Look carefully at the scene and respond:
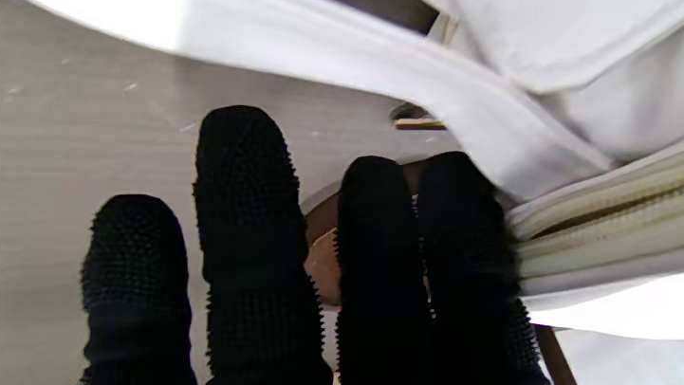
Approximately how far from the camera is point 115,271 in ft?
0.31

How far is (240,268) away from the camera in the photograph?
0.283 ft

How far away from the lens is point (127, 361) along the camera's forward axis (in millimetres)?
91

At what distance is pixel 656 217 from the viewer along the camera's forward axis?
9.6 centimetres

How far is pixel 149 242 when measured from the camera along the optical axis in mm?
97

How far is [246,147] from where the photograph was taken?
92 millimetres

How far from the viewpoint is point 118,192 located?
7.19 inches

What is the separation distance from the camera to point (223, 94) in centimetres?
16.0

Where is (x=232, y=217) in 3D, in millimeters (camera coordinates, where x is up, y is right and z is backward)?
(-4, -18, -88)

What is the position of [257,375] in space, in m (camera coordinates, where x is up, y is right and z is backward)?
(-0.029, -0.013, -0.082)

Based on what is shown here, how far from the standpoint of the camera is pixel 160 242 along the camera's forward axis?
0.322ft

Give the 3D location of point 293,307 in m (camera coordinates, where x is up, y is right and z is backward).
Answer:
(-0.019, -0.008, -0.086)
